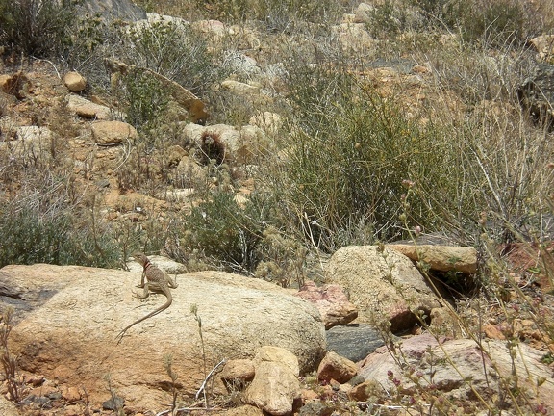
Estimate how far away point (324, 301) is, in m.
3.86
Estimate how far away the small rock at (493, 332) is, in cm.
360.1
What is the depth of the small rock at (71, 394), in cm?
287.7
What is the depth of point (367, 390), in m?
2.88
